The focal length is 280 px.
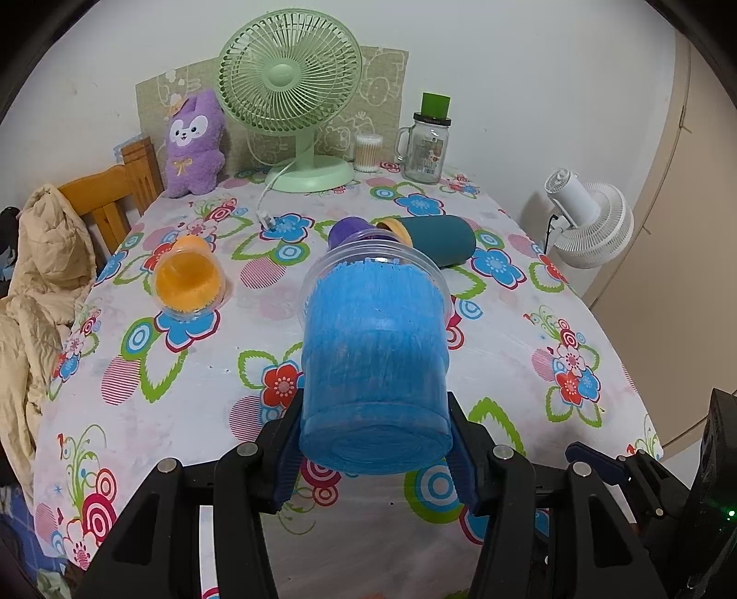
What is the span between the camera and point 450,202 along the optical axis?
0.463 metres

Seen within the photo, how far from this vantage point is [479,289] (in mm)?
311

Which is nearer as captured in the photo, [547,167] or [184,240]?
[184,240]

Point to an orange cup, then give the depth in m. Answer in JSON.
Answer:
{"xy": [188, 281], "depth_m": 0.272}

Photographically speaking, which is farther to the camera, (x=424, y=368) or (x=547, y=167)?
(x=547, y=167)

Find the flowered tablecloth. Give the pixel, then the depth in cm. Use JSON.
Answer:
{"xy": [221, 369], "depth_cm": 21.9}

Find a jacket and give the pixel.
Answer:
(42,286)

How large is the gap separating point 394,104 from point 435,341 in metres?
0.618

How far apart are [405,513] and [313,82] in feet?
1.585

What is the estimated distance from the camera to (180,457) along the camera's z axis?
0.163m

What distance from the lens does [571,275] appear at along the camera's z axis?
99.8 centimetres

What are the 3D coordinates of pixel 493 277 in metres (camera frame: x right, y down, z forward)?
(0.153, -0.055, 0.328)

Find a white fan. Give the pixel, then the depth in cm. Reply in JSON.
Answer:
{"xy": [594, 226], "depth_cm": 54.8}

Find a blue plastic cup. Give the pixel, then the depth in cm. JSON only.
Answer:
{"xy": [374, 360], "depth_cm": 8.7}

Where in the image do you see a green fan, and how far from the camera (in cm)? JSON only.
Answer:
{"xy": [295, 97], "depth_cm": 29.3}

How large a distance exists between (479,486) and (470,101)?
737 mm

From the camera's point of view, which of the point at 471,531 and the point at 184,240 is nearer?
the point at 471,531

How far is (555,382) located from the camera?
0.234 metres

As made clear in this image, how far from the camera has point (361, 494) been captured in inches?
6.53

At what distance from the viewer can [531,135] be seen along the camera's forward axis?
0.564 metres

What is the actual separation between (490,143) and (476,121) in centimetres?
7.5

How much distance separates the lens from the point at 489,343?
10.21 inches

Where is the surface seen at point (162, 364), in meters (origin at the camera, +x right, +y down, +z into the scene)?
(-0.196, 0.041, 0.212)
